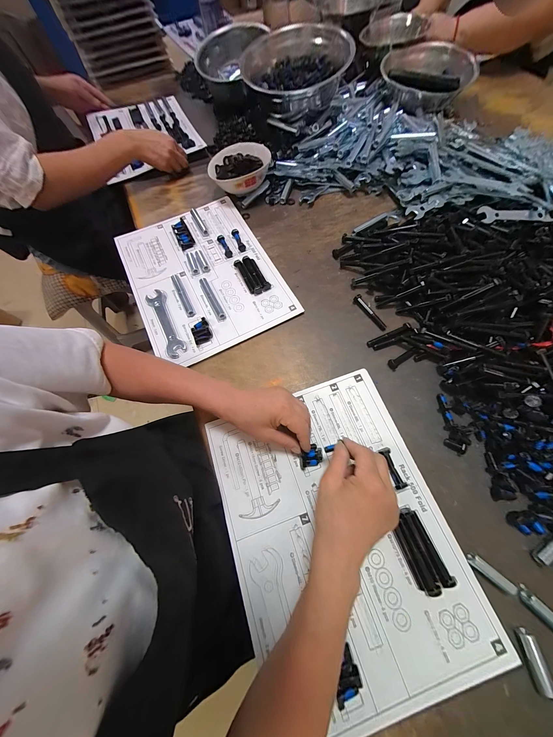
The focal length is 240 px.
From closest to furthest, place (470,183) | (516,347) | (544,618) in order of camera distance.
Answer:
(544,618), (516,347), (470,183)

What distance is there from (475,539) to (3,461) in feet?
1.596

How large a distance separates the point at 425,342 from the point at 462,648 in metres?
0.385

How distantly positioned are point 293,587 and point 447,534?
0.686 ft

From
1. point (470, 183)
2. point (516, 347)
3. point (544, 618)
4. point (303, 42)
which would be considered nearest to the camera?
point (544, 618)

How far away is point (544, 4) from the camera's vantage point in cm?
66.9

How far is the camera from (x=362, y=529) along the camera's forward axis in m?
0.223

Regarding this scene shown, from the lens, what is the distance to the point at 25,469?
0.164m

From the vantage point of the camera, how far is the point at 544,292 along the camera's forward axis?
15.15 inches

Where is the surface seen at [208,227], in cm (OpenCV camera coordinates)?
(-15.5, -32.2, 53.7)

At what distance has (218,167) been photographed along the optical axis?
57.1 cm

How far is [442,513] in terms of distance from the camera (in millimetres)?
314

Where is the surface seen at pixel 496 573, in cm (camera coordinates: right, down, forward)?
(26.6, 24.8, 28.4)

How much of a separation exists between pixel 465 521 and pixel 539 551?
0.082 meters

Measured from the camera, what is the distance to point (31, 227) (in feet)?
2.006

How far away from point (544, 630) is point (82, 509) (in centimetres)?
49.7

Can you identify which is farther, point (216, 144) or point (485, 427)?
point (216, 144)

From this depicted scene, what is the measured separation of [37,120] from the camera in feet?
1.854

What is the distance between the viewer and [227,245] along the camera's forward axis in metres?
0.511

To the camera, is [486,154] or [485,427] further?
[486,154]

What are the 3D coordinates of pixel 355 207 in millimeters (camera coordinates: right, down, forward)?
(187, -380, 552)

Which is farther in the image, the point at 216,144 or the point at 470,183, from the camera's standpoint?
the point at 216,144

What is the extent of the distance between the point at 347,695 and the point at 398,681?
0.197 ft
